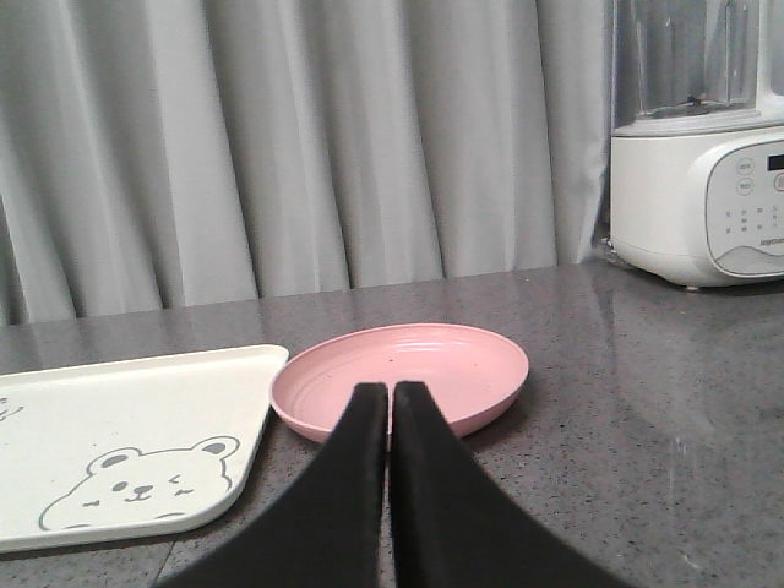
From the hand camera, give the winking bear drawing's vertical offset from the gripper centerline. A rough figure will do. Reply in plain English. I'd say 198 mm down.
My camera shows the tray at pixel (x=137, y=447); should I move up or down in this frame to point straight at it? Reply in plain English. Should be down.
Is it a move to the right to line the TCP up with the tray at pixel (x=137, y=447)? Nope.
